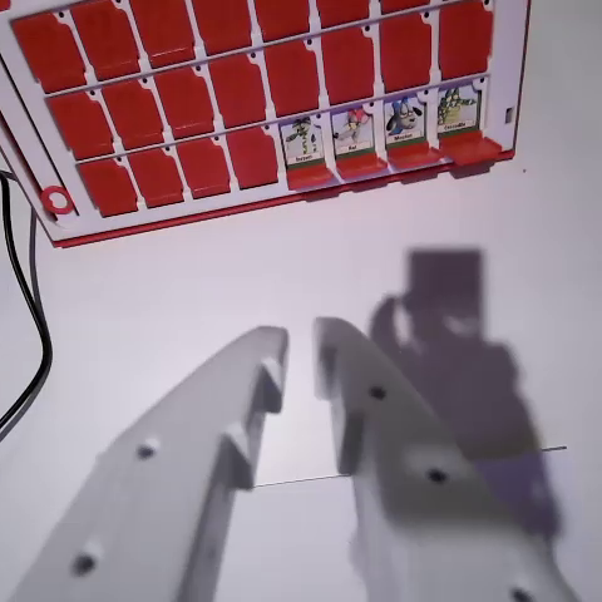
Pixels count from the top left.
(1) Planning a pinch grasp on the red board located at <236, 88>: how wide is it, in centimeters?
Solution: 2.7 centimeters
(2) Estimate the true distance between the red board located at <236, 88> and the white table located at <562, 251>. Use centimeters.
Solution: 22.1 centimeters
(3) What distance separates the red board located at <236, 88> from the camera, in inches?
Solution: 9.7 inches
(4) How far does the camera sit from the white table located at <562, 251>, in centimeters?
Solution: 26.9 centimeters
